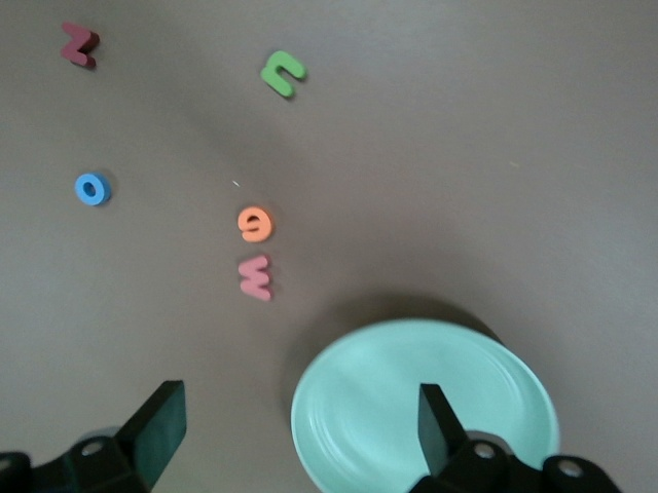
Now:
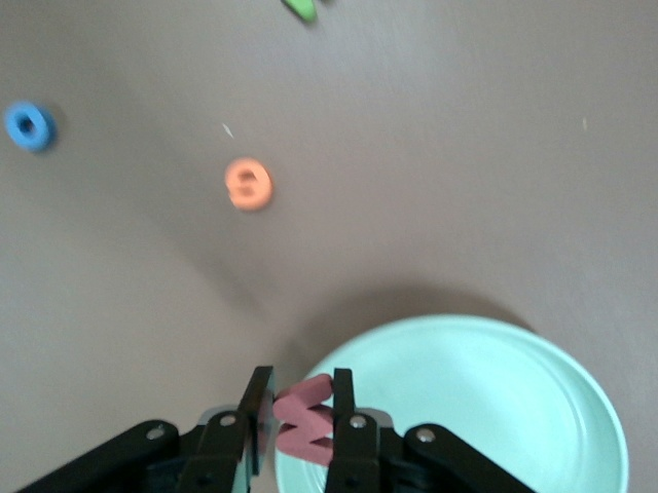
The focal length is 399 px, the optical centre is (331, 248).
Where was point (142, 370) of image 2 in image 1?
[188, 361]
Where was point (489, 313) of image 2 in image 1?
[448, 314]
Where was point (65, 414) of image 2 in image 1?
[136, 394]
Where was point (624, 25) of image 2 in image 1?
[540, 86]
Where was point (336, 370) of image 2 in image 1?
on the gripper
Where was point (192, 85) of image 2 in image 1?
[206, 151]
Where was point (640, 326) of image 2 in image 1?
[571, 320]
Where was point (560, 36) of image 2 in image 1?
[490, 96]
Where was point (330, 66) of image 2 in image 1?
[309, 130]
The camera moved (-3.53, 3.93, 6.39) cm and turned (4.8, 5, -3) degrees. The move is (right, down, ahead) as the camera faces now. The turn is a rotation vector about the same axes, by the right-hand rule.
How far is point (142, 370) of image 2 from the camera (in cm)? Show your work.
Match in image 1: (188, 361)
Lens distortion: small
Without the rotation = (188, 361) rotated by (-4.8, -5, 3) degrees = (136, 394)
Shift in y = 394 - 370 = 24 px
Pixels from centre = 394 - 248 = 146 px
Depth = (focal length * move down - pixels from centre * move ahead) / shift = (399 * 3.93 - 146 * 6.39) / 24 = (1568.07 - 932.94) / 24 = 635.13 / 24 = 26.5 cm
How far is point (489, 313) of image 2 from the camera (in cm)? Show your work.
Match in image 1: (448, 314)
Lens distortion: small
Without the rotation = (448, 314) rotated by (-4.8, -5, 3) degrees = (408, 352)
Shift in x = 408 - 489 = -81 px
Pixels from centre = 408 - 331 = 77 px
Depth = (focal length * move right - pixels from centre * move ahead) / shift = (399 * (-3.53) - 77 * 6.39) / (-81) = (-1408.47 - 492.03) / (-81) = -1900.5 / (-81) = 23.5 cm
